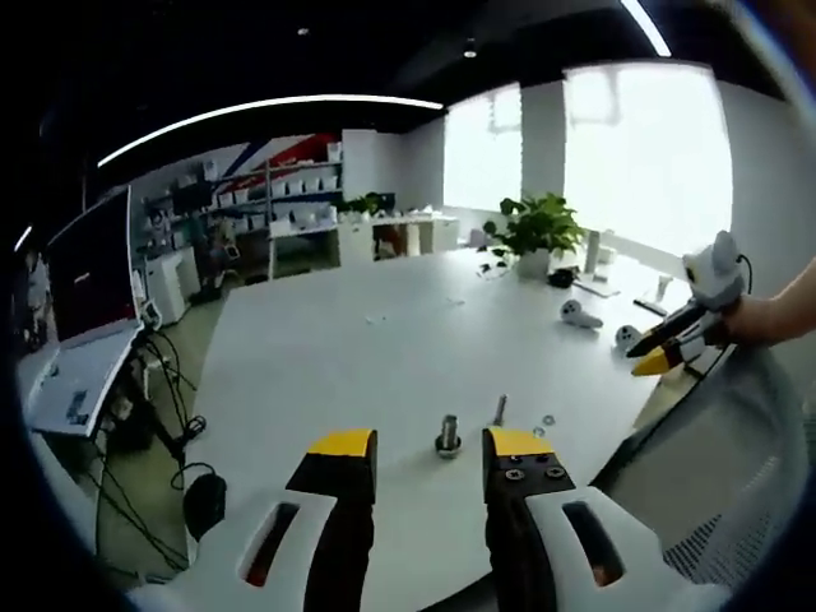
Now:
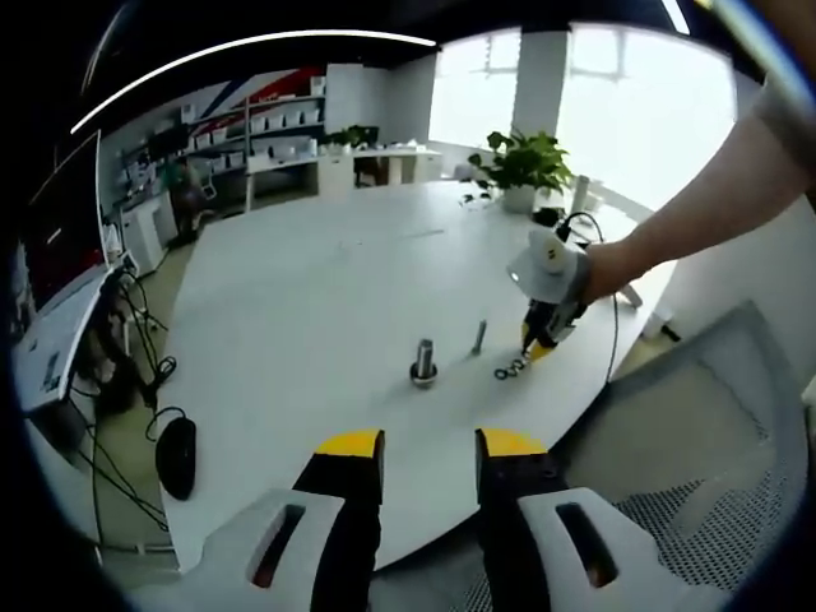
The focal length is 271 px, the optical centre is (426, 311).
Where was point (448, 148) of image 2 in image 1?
[462, 213]
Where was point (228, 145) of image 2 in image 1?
[250, 207]
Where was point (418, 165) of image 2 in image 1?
[435, 231]
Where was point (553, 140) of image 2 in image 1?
[562, 200]
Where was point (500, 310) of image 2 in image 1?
[519, 381]
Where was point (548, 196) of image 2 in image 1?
[562, 257]
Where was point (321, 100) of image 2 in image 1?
[339, 166]
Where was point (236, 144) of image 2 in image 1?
[258, 206]
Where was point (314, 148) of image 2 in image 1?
[334, 215]
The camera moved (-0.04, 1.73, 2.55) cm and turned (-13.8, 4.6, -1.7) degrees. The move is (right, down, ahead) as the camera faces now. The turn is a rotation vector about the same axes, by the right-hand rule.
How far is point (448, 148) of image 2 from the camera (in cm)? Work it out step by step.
In image 1: (462, 213)
Lens distortion: too large to triangulate
Depth by eye ≈ 357.5 cm
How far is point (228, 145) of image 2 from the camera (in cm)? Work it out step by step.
In image 1: (250, 207)
Lens distortion: too large to triangulate
Depth by eye ≈ 334.5 cm
